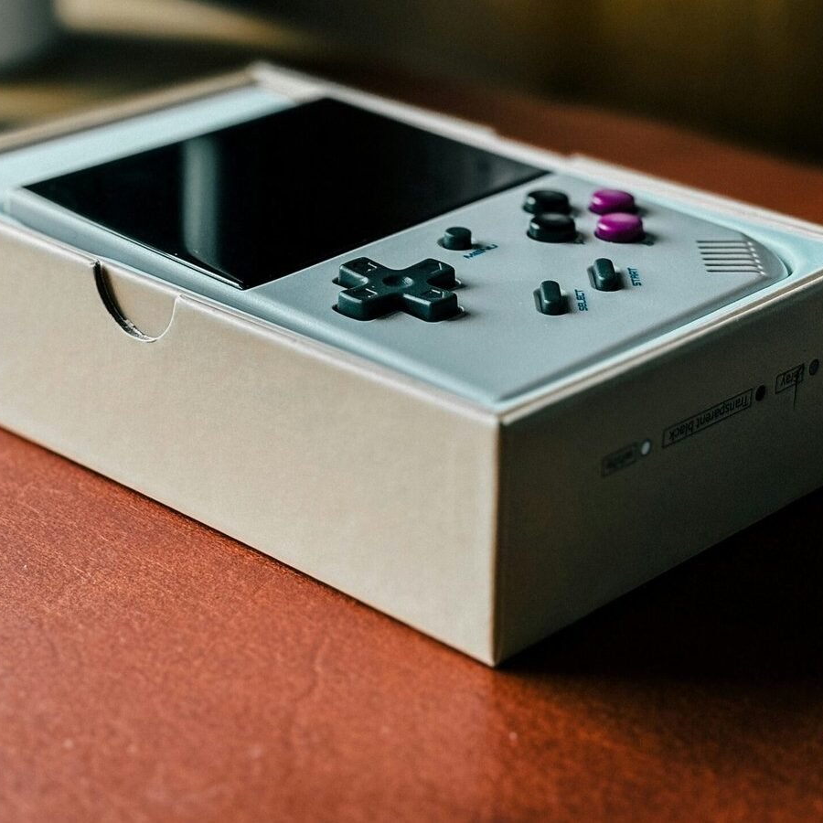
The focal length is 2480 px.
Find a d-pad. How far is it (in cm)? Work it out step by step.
Location: (397, 290)
Endpoints: (334, 282), (458, 287)
Span in the image = sqrt((458 - 334)^2 + (287 - 282)^2) = 124 px
Actual span: about 1.9 cm
Depth = focal length * actual span / span in the image = 2480 * 1.9 / 124 = 38.0 cm
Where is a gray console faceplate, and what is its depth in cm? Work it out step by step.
Location: (487, 292)
Endpoints: (14, 216), (785, 274)
Span in the image = sqrt((785 - 14)^2 + (274 - 216)^2) = 773 px
Actual span: about 11.9 cm
Depth = focal length * actual span / span in the image = 2480 * 11.9 / 773 = 38.2 cm
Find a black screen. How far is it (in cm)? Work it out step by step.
Location: (283, 190)
Endpoints: (32, 190), (537, 168)
Span in the image = sqrt((537 - 32)^2 + (190 - 168)^2) = 505 px
Actual span: about 8.6 cm
Depth = focal length * actual span / span in the image = 2480 * 8.6 / 505 = 42.2 cm
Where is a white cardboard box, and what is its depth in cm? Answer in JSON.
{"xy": [378, 491], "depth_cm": 35.8}
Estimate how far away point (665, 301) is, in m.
0.378
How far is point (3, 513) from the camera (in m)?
0.399
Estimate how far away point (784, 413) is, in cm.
38.5
